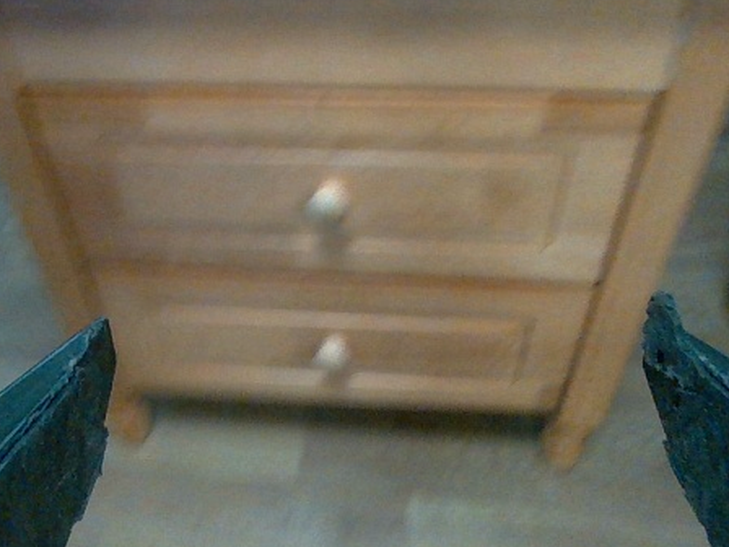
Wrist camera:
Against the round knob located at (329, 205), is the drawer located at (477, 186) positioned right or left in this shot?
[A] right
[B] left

A

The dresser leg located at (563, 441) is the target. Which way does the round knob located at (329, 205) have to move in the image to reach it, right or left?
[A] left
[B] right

B

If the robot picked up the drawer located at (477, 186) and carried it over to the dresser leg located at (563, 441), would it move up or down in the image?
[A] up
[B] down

B

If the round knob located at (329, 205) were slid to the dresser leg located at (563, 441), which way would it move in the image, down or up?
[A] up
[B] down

B

